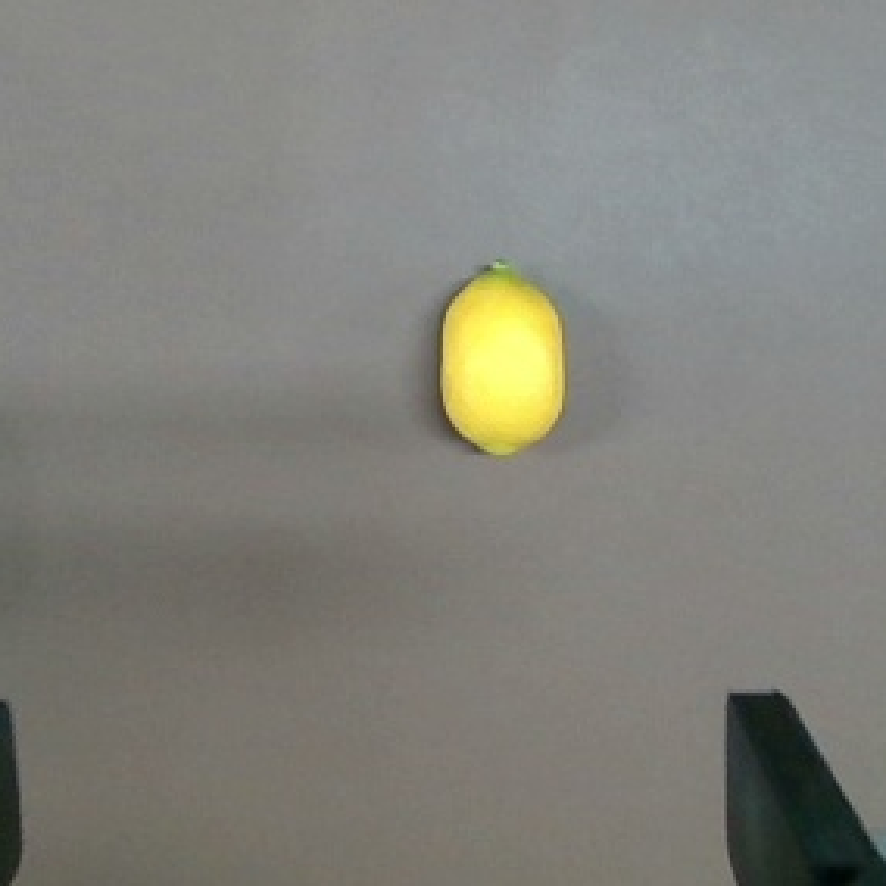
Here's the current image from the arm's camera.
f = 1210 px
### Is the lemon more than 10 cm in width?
No.

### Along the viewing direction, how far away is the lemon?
Approximately 55.9 cm.

